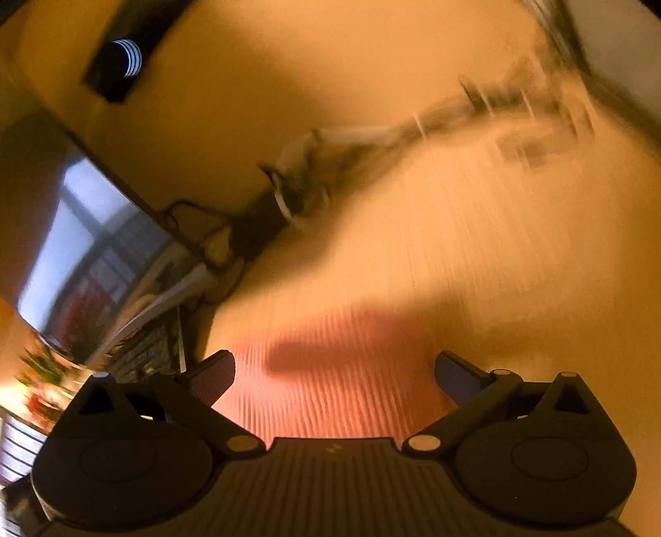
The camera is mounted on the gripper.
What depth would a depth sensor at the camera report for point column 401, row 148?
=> 32.4 cm
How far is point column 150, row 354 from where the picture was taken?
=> 38.6 cm
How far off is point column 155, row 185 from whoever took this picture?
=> 41.7 cm
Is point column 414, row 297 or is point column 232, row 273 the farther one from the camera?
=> Point column 232, row 273
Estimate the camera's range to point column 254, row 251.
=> 41.8 cm
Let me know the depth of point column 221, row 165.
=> 39.1 cm
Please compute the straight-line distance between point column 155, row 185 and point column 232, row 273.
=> 19.9 cm
